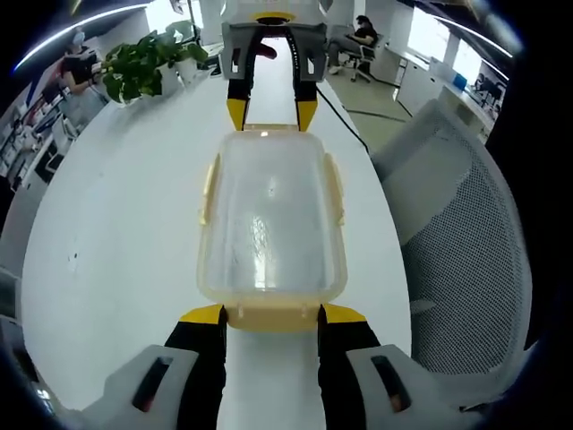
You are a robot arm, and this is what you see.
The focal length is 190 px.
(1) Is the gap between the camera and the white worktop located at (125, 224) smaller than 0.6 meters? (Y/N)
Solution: Y
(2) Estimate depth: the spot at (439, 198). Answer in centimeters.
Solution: 20.8 centimeters
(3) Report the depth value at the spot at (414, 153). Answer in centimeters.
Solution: 24.7 centimeters
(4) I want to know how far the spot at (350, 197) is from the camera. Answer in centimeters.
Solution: 27.1 centimeters
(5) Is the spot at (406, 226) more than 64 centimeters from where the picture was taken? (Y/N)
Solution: N
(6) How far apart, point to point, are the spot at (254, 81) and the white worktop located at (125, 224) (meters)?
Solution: 0.520 meters
